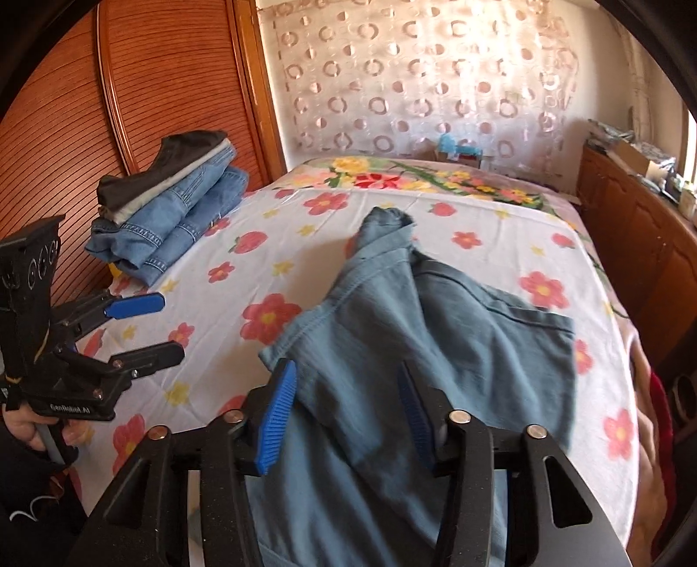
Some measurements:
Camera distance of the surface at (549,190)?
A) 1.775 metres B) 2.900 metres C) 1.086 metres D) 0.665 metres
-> C) 1.086 metres
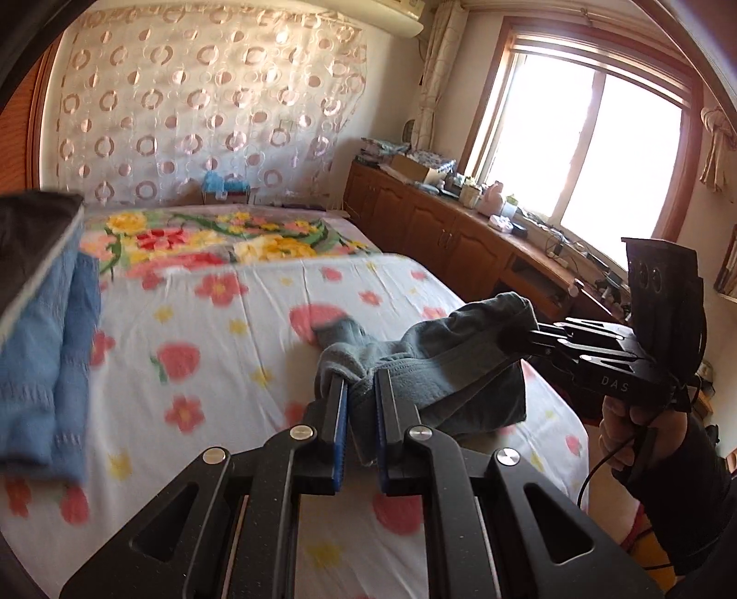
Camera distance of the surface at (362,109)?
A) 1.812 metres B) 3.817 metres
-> A) 1.812 metres
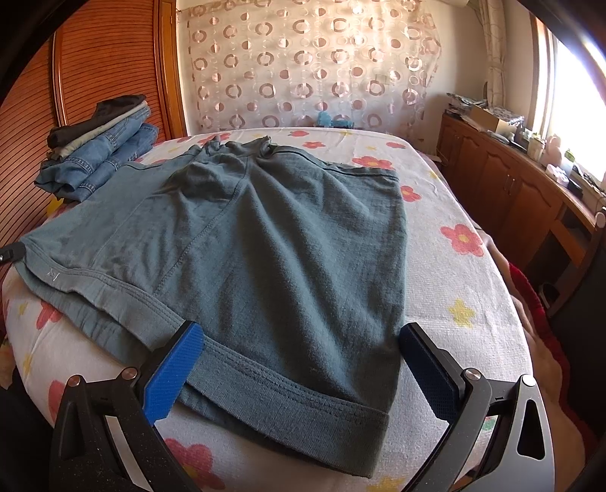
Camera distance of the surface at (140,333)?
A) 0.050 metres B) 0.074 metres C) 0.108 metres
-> C) 0.108 metres
